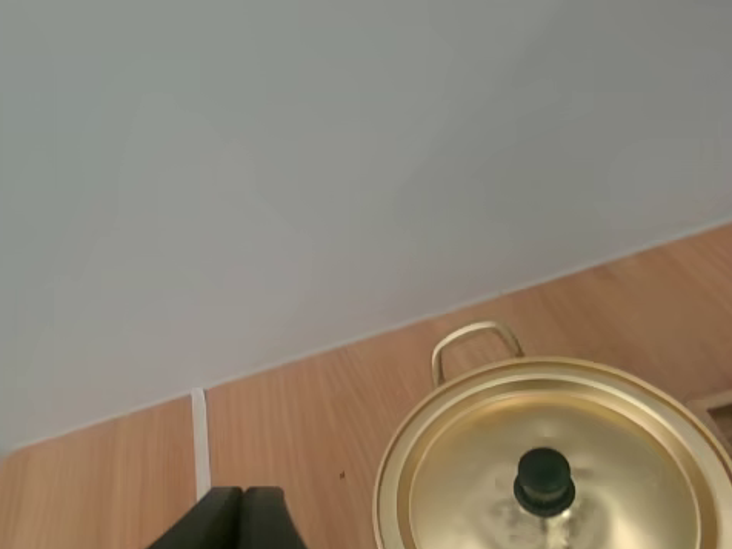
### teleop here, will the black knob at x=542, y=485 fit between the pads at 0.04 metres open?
yes

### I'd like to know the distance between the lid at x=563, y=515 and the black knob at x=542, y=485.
approx. 0.025 metres

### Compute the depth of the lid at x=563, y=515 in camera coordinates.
approx. 0.285 metres

